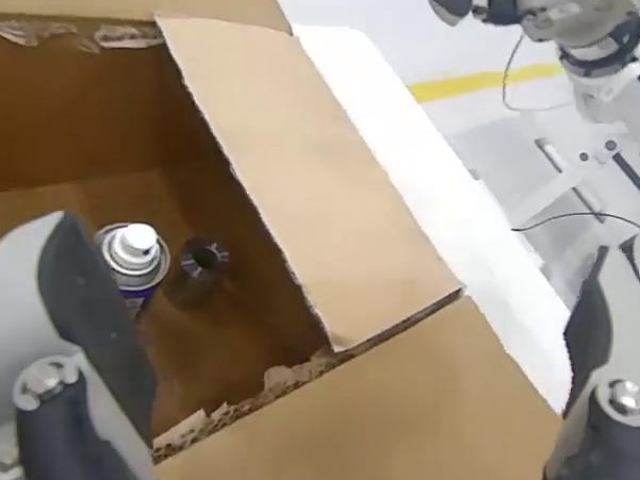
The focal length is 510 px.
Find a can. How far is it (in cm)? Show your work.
Pixel: (135, 252)
Endpoints: (120, 222), (154, 291)
Span in pixels = √((154 − 120)² + (291 − 222)²) = 77 px
True span ≈ 4.3 cm
Depth = focal length × true span / span in pixels = 510 × 4.3 / 77 = 28.5 cm
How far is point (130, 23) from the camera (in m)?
0.303
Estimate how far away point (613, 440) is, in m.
0.075
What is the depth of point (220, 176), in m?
0.453
